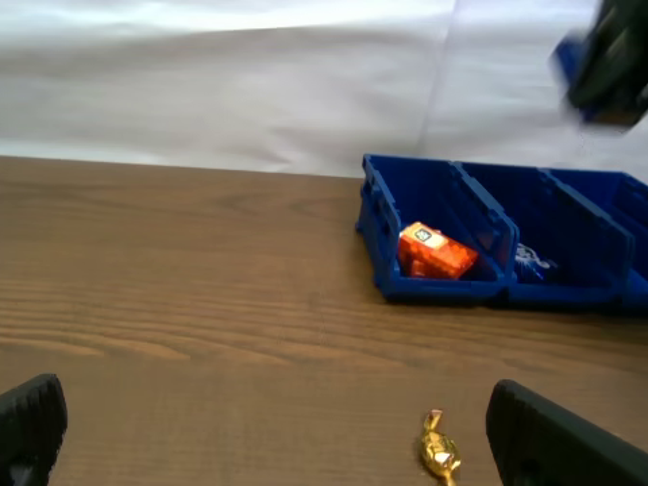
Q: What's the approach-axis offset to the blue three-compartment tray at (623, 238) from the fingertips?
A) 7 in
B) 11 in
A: B
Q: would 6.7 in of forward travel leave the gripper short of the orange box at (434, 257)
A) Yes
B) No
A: A
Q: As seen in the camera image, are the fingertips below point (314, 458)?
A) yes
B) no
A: B
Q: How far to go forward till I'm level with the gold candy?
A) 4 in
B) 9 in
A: A
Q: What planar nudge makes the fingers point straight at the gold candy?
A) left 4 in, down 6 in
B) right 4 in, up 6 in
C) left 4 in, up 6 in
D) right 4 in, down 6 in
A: D
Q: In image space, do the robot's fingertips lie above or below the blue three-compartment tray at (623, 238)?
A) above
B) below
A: B
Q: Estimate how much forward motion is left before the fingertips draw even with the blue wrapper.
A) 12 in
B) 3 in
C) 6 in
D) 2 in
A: A
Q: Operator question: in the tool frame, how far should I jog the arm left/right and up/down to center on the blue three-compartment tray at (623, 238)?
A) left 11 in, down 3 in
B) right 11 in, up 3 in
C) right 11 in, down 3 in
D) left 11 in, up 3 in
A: C
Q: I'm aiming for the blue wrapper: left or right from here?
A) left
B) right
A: B
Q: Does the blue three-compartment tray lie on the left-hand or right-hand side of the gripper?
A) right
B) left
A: A
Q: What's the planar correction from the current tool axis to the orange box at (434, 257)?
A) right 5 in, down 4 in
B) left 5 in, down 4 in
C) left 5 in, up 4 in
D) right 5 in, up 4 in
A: A
